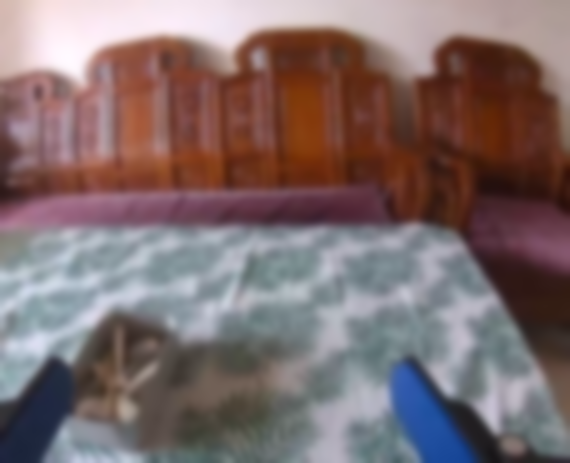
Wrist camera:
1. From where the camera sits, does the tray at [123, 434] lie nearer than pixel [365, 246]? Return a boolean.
true
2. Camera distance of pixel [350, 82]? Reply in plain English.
It's about 1.47 m away.
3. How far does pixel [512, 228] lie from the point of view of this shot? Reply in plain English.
About 1.14 m from the camera.
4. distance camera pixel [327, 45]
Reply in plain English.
Roughly 1.43 m.
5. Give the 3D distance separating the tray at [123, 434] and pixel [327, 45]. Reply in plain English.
It comes to 1.48 m.
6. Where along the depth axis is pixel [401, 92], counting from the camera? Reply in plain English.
About 1.51 m from the camera.
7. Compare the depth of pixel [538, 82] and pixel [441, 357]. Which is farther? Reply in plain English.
Pixel [538, 82], by depth.
